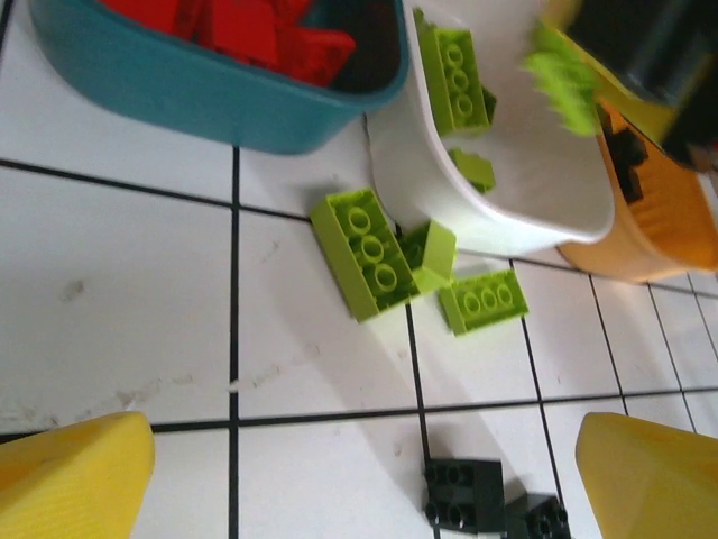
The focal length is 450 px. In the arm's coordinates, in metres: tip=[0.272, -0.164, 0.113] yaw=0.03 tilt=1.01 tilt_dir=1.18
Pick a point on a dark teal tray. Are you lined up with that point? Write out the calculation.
Dark teal tray: pixel (153, 78)
Spot straight below the gripper: (215, 450)
Error right in the picture ≈ -0.053 m
Error up in the picture ≈ 0.127 m
Picture right, in the arm's axes = (cos(yaw), sin(yaw)) = (cos(0.03), sin(0.03)) = (1.000, 0.030)
Picture up, in the arm's axes = (-sin(yaw), cos(yaw)) = (-0.030, 1.000)
Move = error right × picture right + error up × picture up = -0.053 × (1.000, 0.030) + 0.127 × (-0.030, 1.000) = (-0.057, 0.125) m
Goal = tip + move = (0.272, -0.164) + (-0.057, 0.125) = (0.215, -0.039) m
Distance to move = √((-0.057)² + 0.125²) = 0.137 m
Lined up (within 0.02 m)? 0.137 ≥ 0.02, so no
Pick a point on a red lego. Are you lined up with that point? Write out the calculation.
Red lego: pixel (238, 28)
Spot straight below the gripper: (215, 450)
Error right in the picture ≈ -0.025 m (measured in the arm's xy plane; from this camera angle, the point appears right of the landing spot)
Error up in the picture ≈ 0.182 m
Picture right, in the arm's axes = (cos(yaw), sin(yaw)) = (cos(0.03), sin(0.03)) = (1.000, 0.030)
Picture up, in the arm's axes = (-sin(yaw), cos(yaw)) = (-0.030, 1.000)
Move = error right × picture right + error up × picture up = -0.025 × (1.000, 0.030) + 0.182 × (-0.030, 1.000) = (-0.030, 0.181) m
Goal = tip + move = (0.272, -0.164) + (-0.030, 0.181) = (0.242, 0.017) m
Distance to move = √((-0.030)² + 0.181²) = 0.183 m
Lined up (within 0.02 m)? 0.183 ≥ 0.02, so no
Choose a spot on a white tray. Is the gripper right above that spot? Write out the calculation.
White tray: pixel (550, 199)
Spot straight below the gripper: (215, 450)
Error right in the picture ≈ 0.210 m
Error up in the picture ≈ 0.173 m
Picture right, in the arm's axes = (cos(yaw), sin(yaw)) = (cos(0.03), sin(0.03)) = (1.000, 0.030)
Picture up, in the arm's axes = (-sin(yaw), cos(yaw)) = (-0.030, 1.000)
Move = error right × picture right + error up × picture up = 0.210 × (1.000, 0.030) + 0.173 × (-0.030, 1.000) = (0.205, 0.179) m
Goal = tip + move = (0.272, -0.164) + (0.205, 0.179) = (0.477, 0.015) m
Distance to move = √(0.205² + 0.179²) = 0.272 m
Lined up (within 0.02 m)? 0.272 ≥ 0.02, so no
